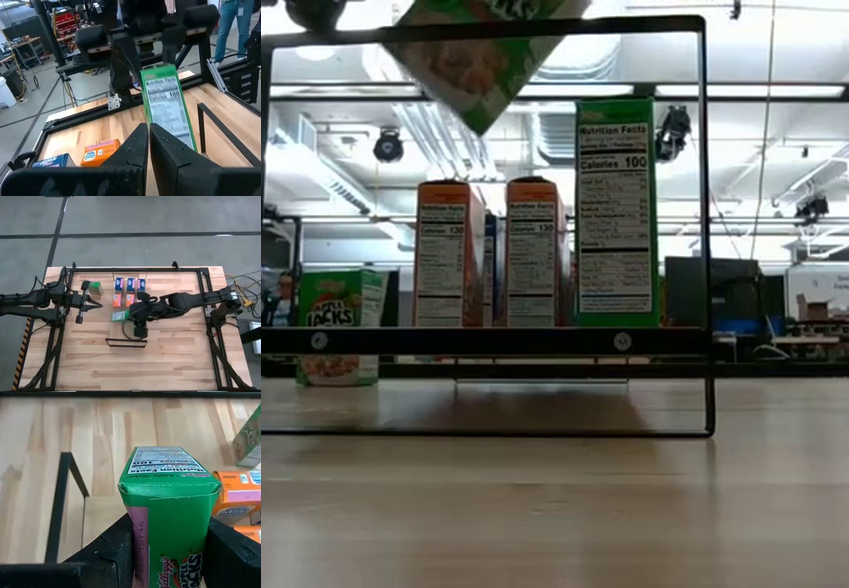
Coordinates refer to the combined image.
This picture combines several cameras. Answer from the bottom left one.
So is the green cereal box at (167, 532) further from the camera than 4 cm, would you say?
Yes.
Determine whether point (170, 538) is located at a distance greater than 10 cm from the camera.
No.
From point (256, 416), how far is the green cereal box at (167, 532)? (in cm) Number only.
40.3
